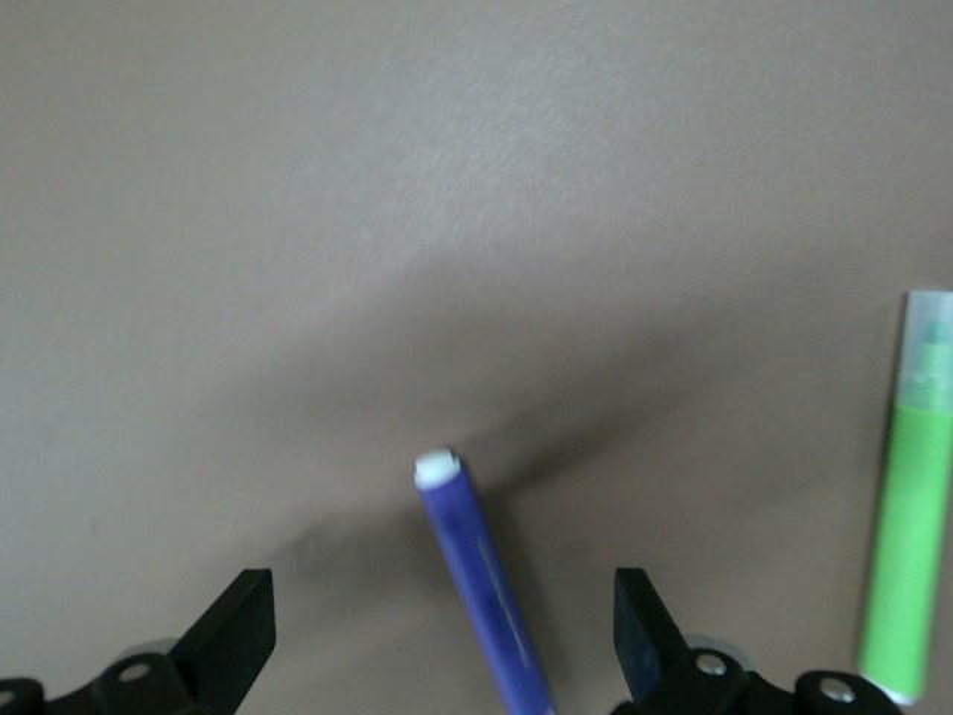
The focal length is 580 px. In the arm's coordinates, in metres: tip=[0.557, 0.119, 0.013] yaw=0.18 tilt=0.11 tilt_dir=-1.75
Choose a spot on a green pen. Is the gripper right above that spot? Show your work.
Green pen: pixel (912, 507)
Going straight down, the gripper lands at: (449, 558)
Error right in the picture ≈ 0.141 m
Error up in the picture ≈ 0.014 m
Picture right, in the arm's axes = (cos(yaw), sin(yaw)) = (cos(0.18), sin(0.18)) = (0.984, 0.179)
Picture up, in the arm's axes = (-sin(yaw), cos(yaw)) = (-0.179, 0.984)
Move = error right × picture right + error up × picture up = 0.141 × (0.984, 0.179) + 0.014 × (-0.179, 0.984) = (0.136, 0.039) m
Target = tip + move = (0.557, 0.119) + (0.136, 0.039) = (0.693, 0.158) m
Length of the move = √(0.136² + 0.039²) = 0.141 m
Lined up (within 0.02 m)? 0.141 ≥ 0.02, so no
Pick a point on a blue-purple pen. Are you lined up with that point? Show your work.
Blue-purple pen: pixel (480, 574)
Going straight down, the gripper lands at: (449, 558)
Error right in the picture ≈ 0.010 m
Error up in the picture ≈ -0.006 m
Picture right, in the arm's axes = (cos(yaw), sin(yaw)) = (cos(0.18), sin(0.18)) = (0.984, 0.179)
Picture up, in the arm's axes = (-sin(yaw), cos(yaw)) = (-0.179, 0.984)
Move = error right × picture right + error up × picture up = 0.010 × (0.984, 0.179) + (-0.006) × (-0.179, 0.984) = (0.011, -0.004) m
Target = tip + move = (0.557, 0.119) + (0.011, -0.004) = (0.568, 0.115) m
Length of the move = √(0.011² + (-0.004)²) = 0.012 m
Lined up (within 0.02 m)? 0.012 < 0.02, so yes
